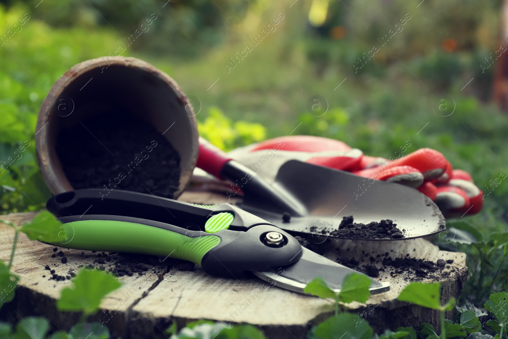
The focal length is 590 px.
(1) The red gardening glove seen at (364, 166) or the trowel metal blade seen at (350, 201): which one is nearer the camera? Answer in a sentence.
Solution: In the comparison between the red gardening glove seen at (364, 166) and the trowel metal blade seen at (350, 201), the closer to the camera is the trowel metal blade.
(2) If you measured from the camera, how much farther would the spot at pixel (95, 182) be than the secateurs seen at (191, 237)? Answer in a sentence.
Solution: Taking the secateurs seen at (191, 237) as the reference, the spot at pixel (95, 182) is farther away by 7.4 centimeters.
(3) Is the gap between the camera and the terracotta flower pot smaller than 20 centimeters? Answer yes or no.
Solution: No.
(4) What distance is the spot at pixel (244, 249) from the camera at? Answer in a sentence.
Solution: The camera is separated from the spot at pixel (244, 249) by 33.4 centimeters.
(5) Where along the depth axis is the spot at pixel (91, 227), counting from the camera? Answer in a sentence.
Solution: The spot at pixel (91, 227) has a depth from the camera of 34.7 centimeters.
